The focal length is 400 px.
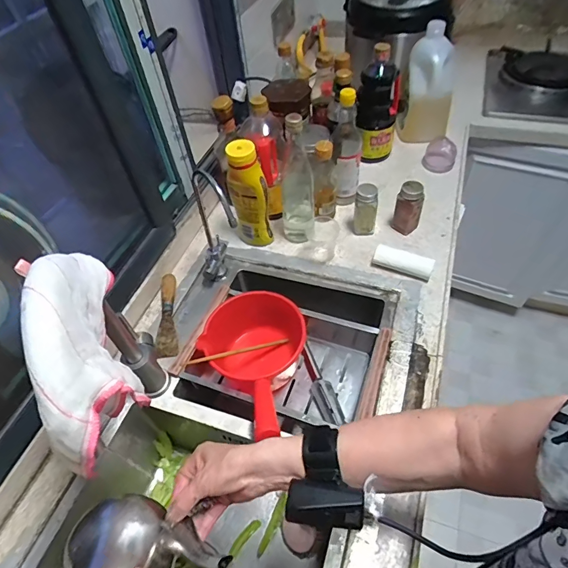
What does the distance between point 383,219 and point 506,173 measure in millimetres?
643

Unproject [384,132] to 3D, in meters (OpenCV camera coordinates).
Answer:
(0.263, -0.396, 1.041)

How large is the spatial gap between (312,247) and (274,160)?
0.687 ft

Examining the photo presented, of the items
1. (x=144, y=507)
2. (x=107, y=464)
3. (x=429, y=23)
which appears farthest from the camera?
(x=429, y=23)

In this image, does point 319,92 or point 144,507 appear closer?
point 144,507

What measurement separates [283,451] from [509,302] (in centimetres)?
160.9

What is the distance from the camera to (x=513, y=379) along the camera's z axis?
1559 millimetres

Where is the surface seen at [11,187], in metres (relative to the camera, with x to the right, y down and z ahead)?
(-0.600, -0.213, 0.875)

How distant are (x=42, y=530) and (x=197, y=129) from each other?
1.036 meters

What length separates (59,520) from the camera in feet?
1.846

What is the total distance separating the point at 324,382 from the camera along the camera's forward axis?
0.734 m

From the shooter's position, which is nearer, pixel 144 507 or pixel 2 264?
pixel 144 507

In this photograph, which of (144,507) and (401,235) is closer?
(144,507)

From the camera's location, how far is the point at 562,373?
1.558m

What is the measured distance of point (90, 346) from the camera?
371mm

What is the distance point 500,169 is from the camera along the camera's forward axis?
4.232 ft

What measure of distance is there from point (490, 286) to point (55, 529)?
1642 millimetres

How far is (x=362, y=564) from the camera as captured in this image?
50.0 centimetres

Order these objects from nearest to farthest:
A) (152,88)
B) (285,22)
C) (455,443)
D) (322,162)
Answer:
(455,443)
(152,88)
(322,162)
(285,22)

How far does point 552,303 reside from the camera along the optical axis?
5.424ft

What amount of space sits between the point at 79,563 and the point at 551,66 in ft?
5.090

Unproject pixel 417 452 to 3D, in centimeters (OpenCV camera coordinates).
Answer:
(12.3, 15.6, 36.8)

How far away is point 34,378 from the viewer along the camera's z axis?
12.17 inches
